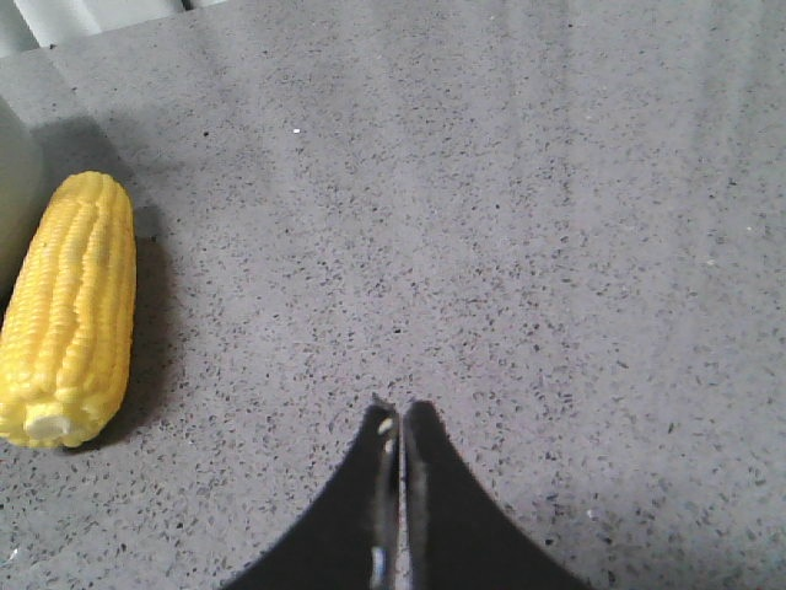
[request] how much do we shift the wrist sideways to center the fingers on the corn near 69,316
Measure in cm.
[reply] left 12.8 cm
[request] Suppose you drive the end effector forward by 5 cm. Would you still come up short of the corn near 69,316?
[reply] yep
